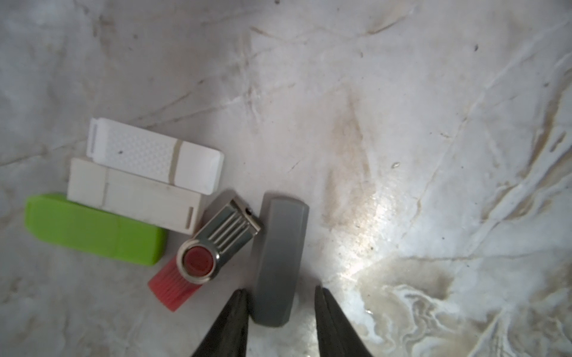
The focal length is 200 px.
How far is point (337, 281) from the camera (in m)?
0.091
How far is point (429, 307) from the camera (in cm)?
9.4
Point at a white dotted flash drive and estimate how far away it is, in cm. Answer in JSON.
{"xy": [148, 151], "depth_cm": 7.6}
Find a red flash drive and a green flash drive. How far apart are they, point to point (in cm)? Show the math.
Red flash drive: pixel (173, 287), depth ≈ 8.2 cm
Green flash drive: pixel (92, 229), depth ≈ 7.8 cm
Difference in the image plane ≈ 3.8 cm
Depth difference = 8.2 - 7.8 = 0.4 cm
Total distance = √(difference in the image plane² + depth difference²) = √(3.8² + 0.4²) = 3.8 cm
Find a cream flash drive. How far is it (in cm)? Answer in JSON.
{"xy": [133, 195], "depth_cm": 7.7}
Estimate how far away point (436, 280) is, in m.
0.093
